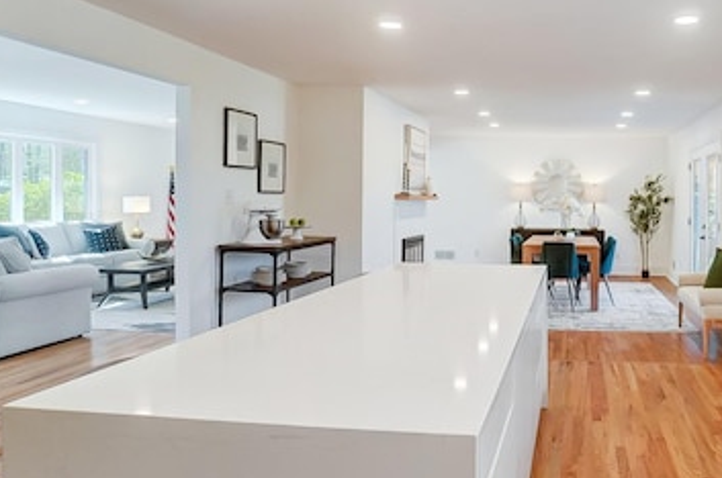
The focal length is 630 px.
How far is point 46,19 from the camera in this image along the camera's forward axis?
368cm

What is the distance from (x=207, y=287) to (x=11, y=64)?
119 inches

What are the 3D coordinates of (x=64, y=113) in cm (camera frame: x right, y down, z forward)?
(-418, -183, 992)

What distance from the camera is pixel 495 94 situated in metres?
6.31

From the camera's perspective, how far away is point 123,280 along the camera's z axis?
8.89 meters

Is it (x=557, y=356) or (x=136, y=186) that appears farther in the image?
(x=136, y=186)

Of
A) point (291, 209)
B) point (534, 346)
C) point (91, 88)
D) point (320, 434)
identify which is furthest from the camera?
point (91, 88)

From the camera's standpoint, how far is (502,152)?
34.8 feet

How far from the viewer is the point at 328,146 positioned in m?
6.36

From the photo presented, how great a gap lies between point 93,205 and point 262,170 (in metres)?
5.67

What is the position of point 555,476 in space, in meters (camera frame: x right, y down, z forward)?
(0.88, 1.07, 2.72)

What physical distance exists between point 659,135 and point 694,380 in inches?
268

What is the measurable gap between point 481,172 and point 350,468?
9.99 m

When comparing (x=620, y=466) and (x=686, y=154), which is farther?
(x=686, y=154)

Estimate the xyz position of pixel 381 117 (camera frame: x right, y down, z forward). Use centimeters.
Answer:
(25, -130, 676)

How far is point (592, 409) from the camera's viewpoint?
3.55 m

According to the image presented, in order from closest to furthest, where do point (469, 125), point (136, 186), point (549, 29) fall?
point (549, 29) → point (469, 125) → point (136, 186)

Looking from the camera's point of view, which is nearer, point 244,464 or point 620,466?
point 244,464

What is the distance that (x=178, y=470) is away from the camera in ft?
3.89

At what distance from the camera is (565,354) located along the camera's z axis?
16.0 feet

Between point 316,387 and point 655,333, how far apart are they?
5101 millimetres

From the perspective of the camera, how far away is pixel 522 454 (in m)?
2.13

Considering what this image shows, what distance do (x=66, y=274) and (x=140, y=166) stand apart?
5.50 metres
